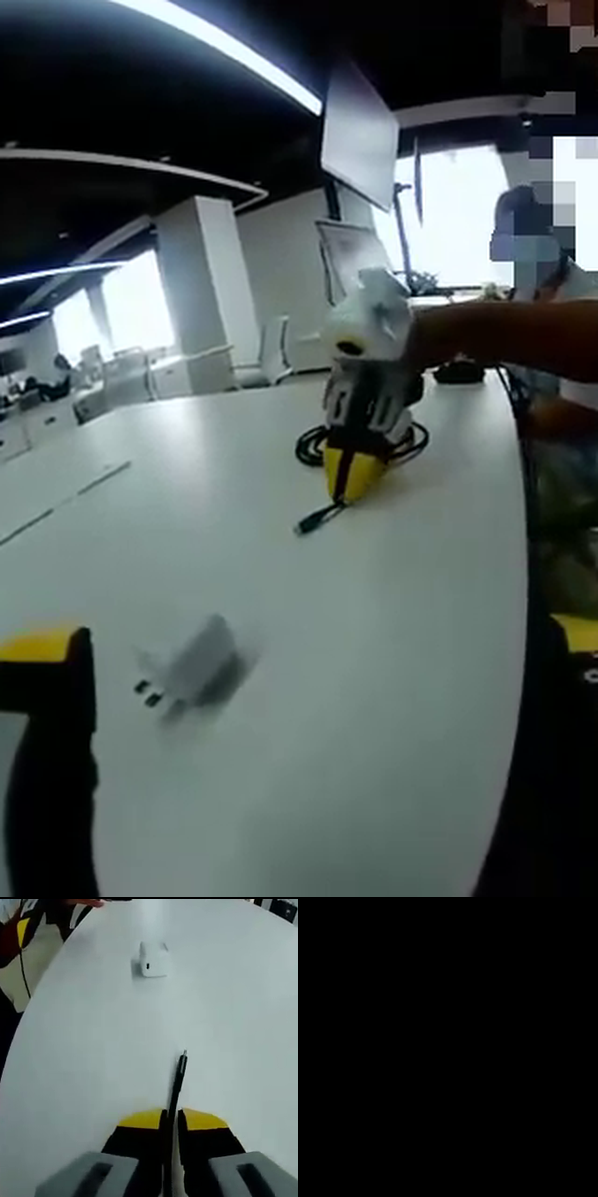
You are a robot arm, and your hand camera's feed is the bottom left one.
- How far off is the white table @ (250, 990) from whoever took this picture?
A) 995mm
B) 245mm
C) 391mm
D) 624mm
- B) 245mm
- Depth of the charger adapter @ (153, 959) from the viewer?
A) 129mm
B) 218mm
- B) 218mm
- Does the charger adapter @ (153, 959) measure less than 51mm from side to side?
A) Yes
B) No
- A) Yes
